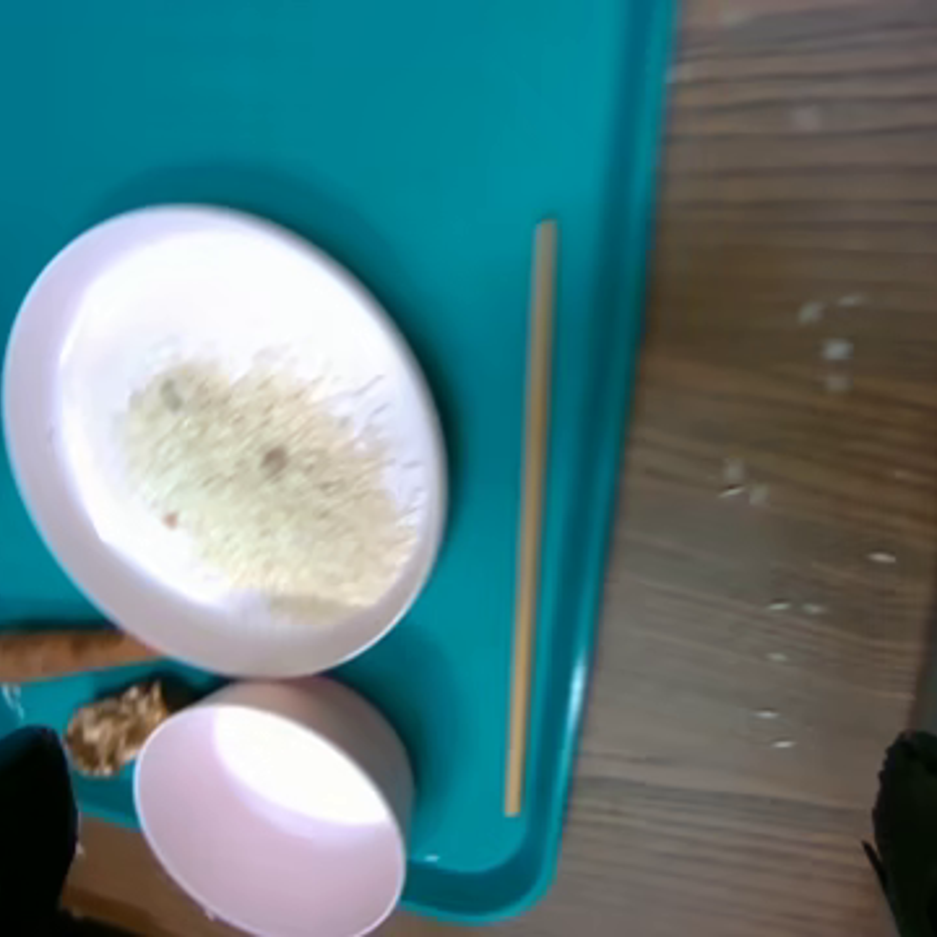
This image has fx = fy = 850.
**distance camera the chopstick
(Unit: mm) Digits only.**
277

**Measure how far the tray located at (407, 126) sits above or below the gripper's centerline in the wrist view. (Unit: mm)**
57 up

**How far does the TCP still need to travel forward to reach the level of the tray (mm)? Digits only.**
228

**To get the tool pointing straight at the chopstick, which way do I go and by how much (mm)?**
23 to the right; 20 up

**With respect to the gripper, is the tray located on the left or on the right?**
left

